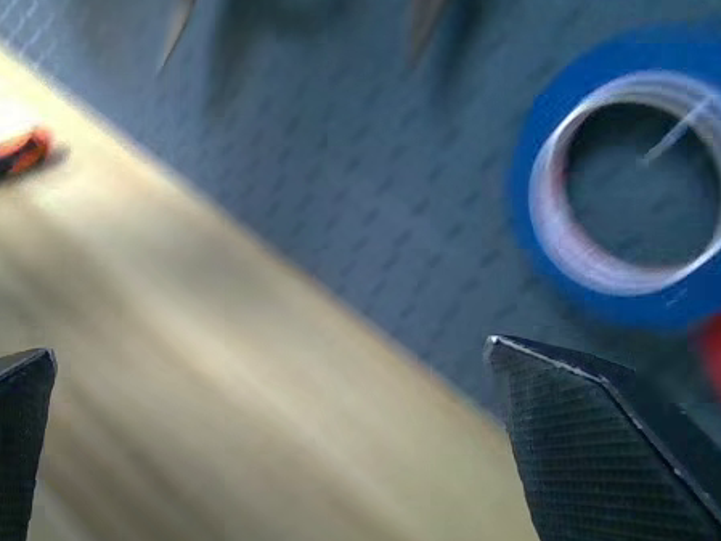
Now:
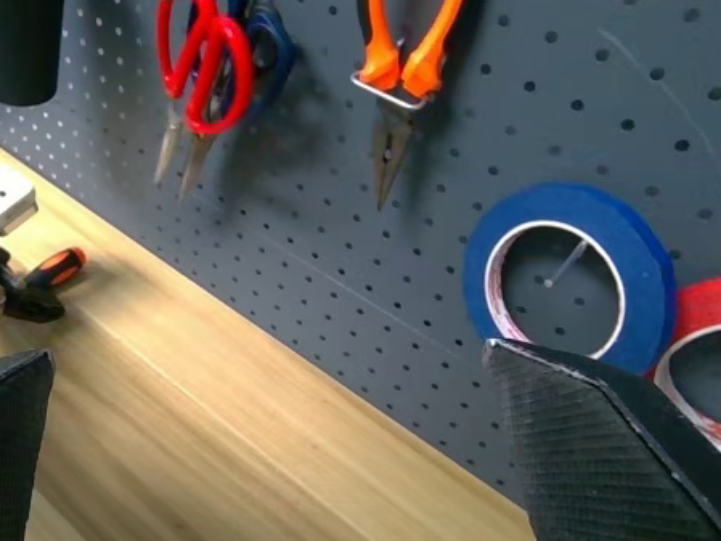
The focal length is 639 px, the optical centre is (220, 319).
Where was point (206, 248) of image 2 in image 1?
[194, 135]
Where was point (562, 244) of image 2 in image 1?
[653, 124]
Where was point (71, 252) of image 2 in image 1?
[33, 136]
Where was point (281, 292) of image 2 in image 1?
[279, 191]
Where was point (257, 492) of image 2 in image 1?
[233, 422]
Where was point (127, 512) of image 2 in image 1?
[77, 437]
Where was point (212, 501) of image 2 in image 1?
[179, 430]
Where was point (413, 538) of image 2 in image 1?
[413, 486]
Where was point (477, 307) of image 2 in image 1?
[525, 206]
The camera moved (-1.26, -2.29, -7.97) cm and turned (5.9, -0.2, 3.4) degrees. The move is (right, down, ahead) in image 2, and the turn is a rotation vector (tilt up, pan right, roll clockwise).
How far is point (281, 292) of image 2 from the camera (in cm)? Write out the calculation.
In image 1: (279, 191)
Lens distortion: small
Without the rotation = (279, 191) rotated by (-5.9, 0.2, -3.4) degrees = (275, 255)
Parallax in y = 255 − 292 = -37 px
Pixels from centre = 255 − 319 = -64 px
Depth = (focal length × move down − pixels from centre × move ahead) ÷ parallax = (639 × (-2.29) − (-64) × (-7.97)) ÷ (-37) = (-1463.31 − 510.08) ÷ (-37) = -1973.39 ÷ (-37) = 53.3 cm
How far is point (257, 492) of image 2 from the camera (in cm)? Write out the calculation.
In image 1: (233, 422)
Lens distortion: small
Without the rotation = (233, 422) rotated by (-5.9, 0.2, -3.4) degrees = (244, 490)
Parallax in x = 244 − 257 = -13 px
Pixels from centre = 244 − 220 = 24 px
Depth = (focal length × move right − pixels from centre × move ahead) ÷ parallax = (639 × (-1.26) − 24 × (-7.97)) ÷ (-13) = (-805.14 − (-191.28)) ÷ (-13) = -613.86 ÷ (-13) = 47.2 cm
